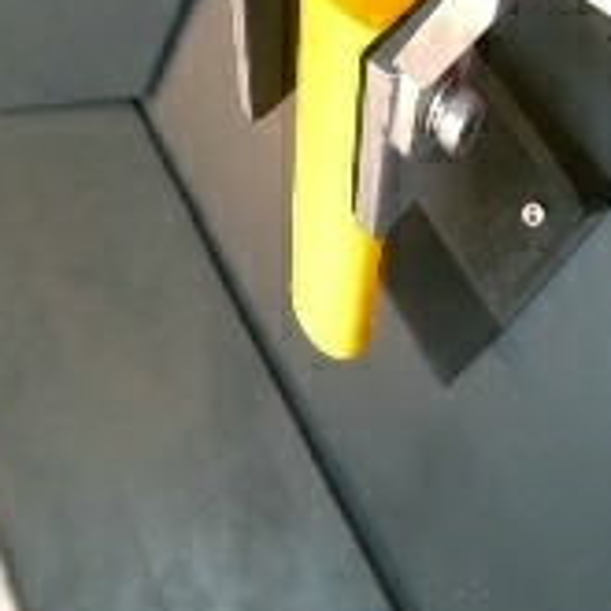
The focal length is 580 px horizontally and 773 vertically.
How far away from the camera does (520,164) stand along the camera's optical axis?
295 mm

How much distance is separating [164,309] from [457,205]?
22.7 cm

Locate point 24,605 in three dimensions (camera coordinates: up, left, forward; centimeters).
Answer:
(-15.0, 18.8, 39.2)

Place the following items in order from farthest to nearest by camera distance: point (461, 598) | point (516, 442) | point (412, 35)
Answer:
point (461, 598) > point (516, 442) > point (412, 35)

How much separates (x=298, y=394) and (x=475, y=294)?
14.9 cm

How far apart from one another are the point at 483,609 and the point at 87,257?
33.5 centimetres

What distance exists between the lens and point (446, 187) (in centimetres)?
32.2

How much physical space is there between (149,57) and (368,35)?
384 millimetres

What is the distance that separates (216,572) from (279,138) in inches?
8.76

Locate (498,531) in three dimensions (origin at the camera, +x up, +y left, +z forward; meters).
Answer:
(-0.096, -0.110, 0.337)

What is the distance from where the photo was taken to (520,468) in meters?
0.324

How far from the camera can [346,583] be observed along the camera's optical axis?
1.255 feet

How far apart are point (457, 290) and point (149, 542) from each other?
0.783ft

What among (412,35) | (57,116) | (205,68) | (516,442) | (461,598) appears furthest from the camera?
(57,116)

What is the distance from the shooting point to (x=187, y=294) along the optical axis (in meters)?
0.438

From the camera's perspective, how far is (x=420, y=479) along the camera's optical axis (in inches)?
14.37

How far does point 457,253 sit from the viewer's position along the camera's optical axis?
1.059 ft

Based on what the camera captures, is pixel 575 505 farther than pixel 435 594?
No

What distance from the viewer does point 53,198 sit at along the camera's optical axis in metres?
0.464

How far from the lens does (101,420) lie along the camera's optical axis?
0.417 meters

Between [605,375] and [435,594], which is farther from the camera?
[435,594]

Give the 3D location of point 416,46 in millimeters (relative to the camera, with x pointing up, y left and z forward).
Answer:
(36, -20, 104)

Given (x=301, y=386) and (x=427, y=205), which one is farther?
(x=301, y=386)
